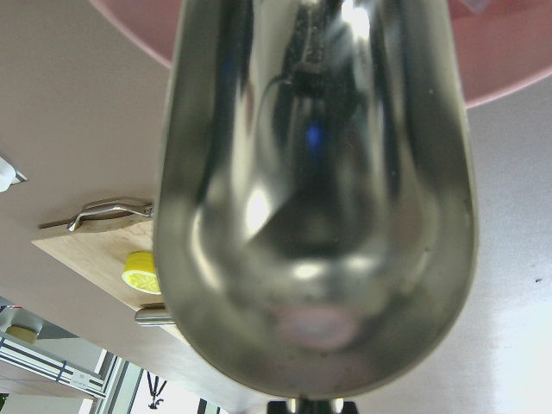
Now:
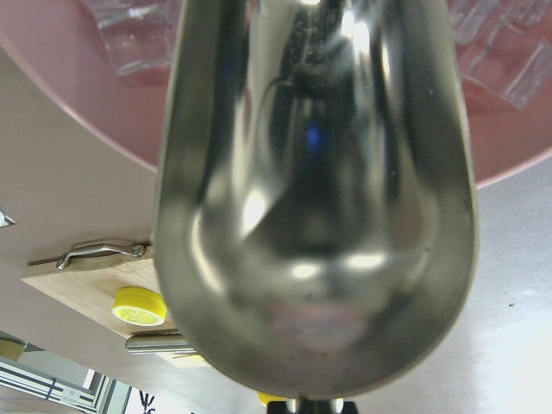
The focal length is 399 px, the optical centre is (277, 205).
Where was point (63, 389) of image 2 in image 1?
[73, 372]
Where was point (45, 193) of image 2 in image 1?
[57, 145]
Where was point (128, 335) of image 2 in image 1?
[138, 308]
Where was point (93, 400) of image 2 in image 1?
[102, 385]
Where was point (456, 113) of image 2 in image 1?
moved
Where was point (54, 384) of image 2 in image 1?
[65, 367]
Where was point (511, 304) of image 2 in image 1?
[537, 280]
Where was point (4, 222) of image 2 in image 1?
[15, 179]
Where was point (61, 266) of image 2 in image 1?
[72, 228]
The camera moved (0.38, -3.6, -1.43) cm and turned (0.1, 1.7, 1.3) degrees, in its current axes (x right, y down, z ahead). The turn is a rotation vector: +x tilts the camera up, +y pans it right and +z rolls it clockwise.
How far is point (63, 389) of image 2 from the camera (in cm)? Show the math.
In image 1: (73, 372)
Lens distortion: small
With the camera's turn undone = (73, 372) rotated by (-0.1, -1.7, -1.3) degrees = (62, 380)
Shift in y = 380 - 389 = -9 px, too small to triangulate
Depth by eye ~ 142.0 cm
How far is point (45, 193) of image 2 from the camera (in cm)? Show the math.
In image 1: (57, 145)
Lens distortion: small
With the camera's turn undone = (57, 145) rotated by (-0.1, -1.7, -1.3) degrees = (40, 150)
Shift in y = 150 - 193 = -43 px
Pixels from centre = 150 - 205 = -55 px
Depth = (focal length * move down - pixels from centre * move ahead) / shift = (399 * (-3.6) - (-55) * (-1.43)) / (-43) = (-1436.4 - 78.65) / (-43) = -1515.05 / (-43) = 35.2 cm
